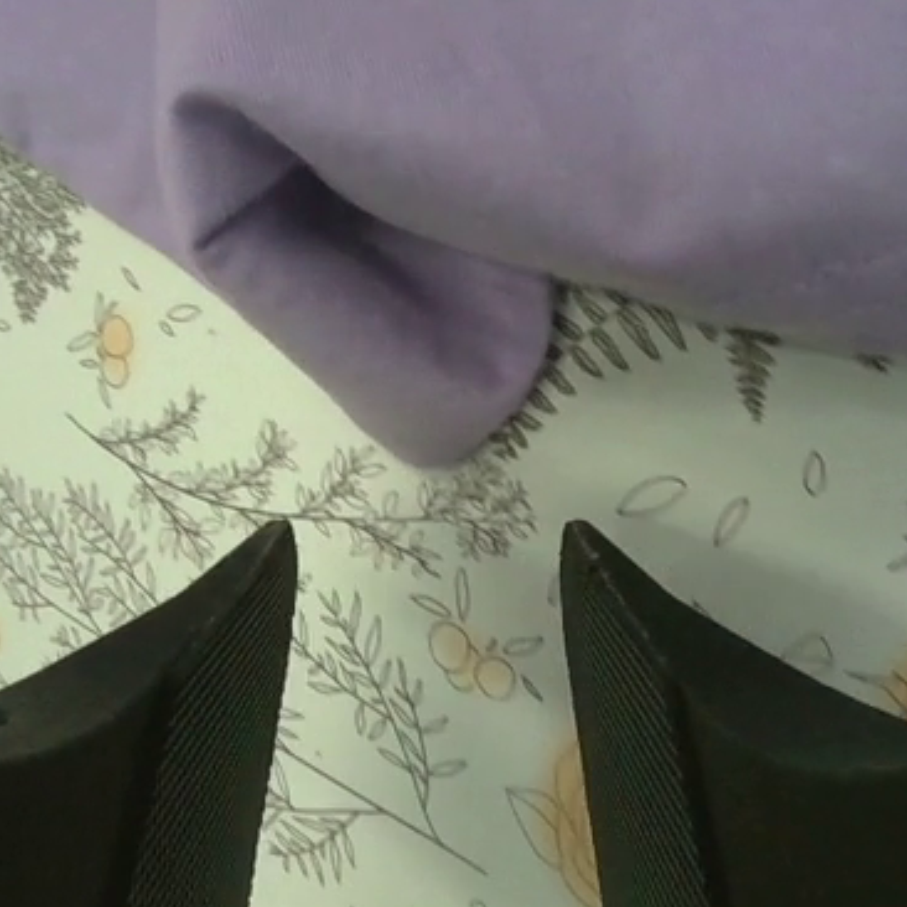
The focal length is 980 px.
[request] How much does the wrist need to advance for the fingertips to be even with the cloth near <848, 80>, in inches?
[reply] roughly 0.7 in
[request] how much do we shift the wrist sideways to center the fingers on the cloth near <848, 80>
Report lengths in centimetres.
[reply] 4.8 cm to the right
